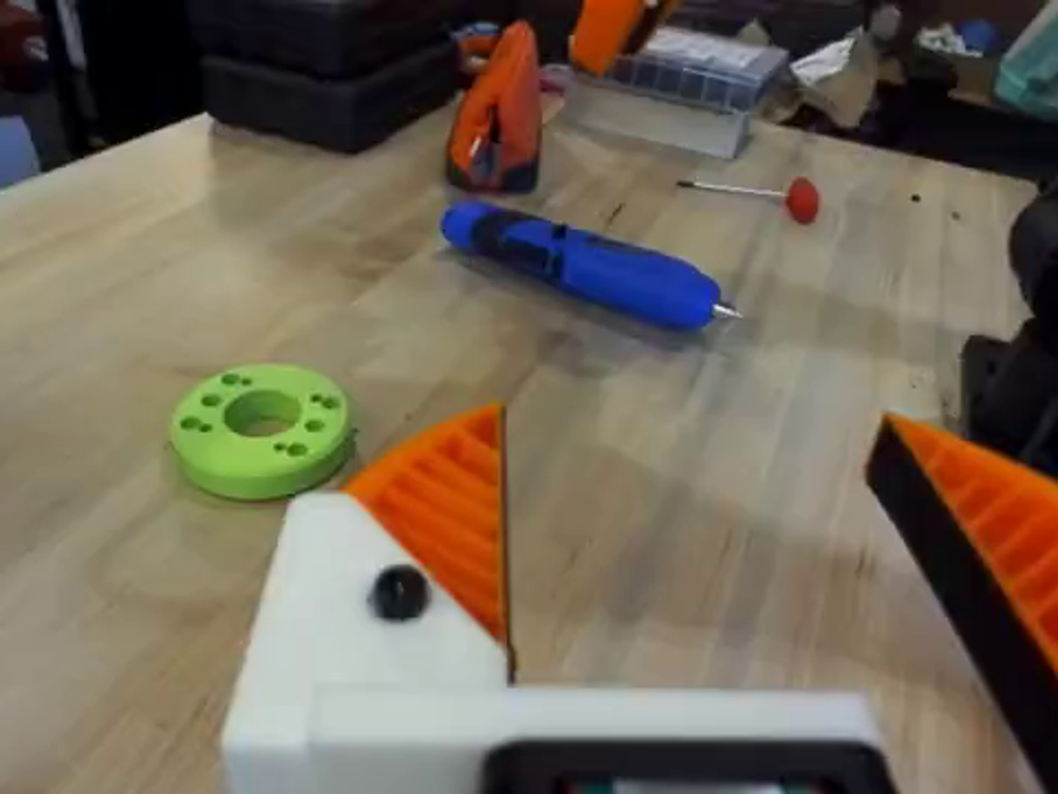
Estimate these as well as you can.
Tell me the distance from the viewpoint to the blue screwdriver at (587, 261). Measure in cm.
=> Looking through the camera, the blue screwdriver at (587, 261) is about 53.3 centimeters away.
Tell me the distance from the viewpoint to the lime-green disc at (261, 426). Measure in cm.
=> Looking through the camera, the lime-green disc at (261, 426) is about 42.4 centimeters away.
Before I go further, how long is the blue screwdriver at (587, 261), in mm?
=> The overall length of the blue screwdriver at (587, 261) works out to 219 millimeters.
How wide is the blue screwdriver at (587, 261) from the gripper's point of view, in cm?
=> The real-world width of the blue screwdriver at (587, 261) is close to 4.4 centimeters.
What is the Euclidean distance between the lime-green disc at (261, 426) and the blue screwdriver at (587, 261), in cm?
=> The blue screwdriver at (587, 261) lies at a distance from the lime-green disc at (261, 426) of about 23.9 centimeters.
